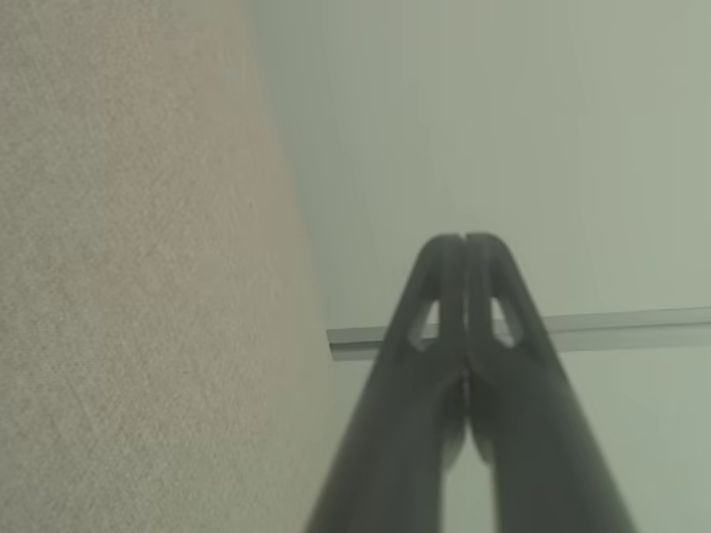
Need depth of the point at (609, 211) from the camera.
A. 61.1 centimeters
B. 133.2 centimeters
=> A.
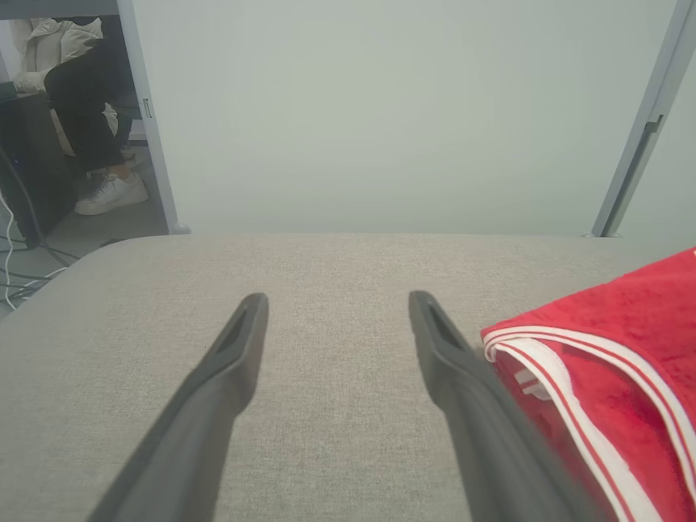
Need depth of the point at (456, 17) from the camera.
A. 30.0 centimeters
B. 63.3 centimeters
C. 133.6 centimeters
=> B.
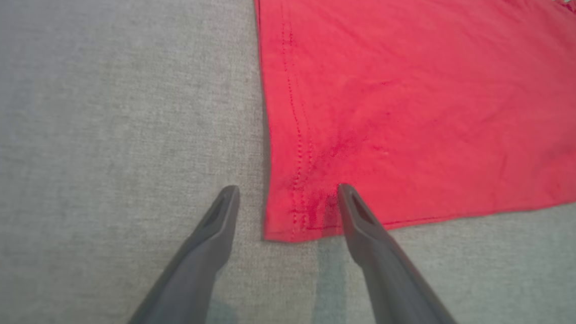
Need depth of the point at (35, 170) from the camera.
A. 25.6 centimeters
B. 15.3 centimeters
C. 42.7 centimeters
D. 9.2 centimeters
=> D.
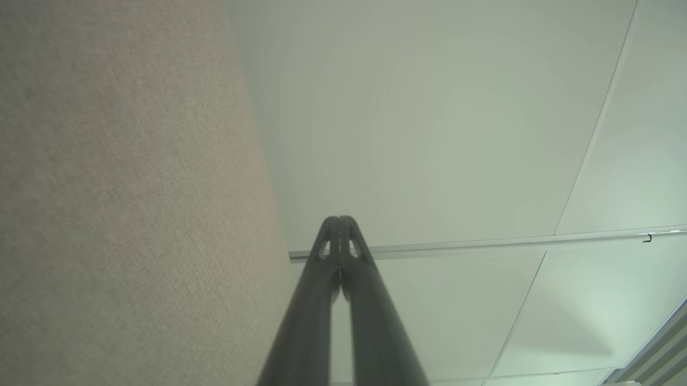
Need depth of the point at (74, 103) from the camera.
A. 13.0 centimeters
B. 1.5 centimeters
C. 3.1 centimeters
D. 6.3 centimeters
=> A.
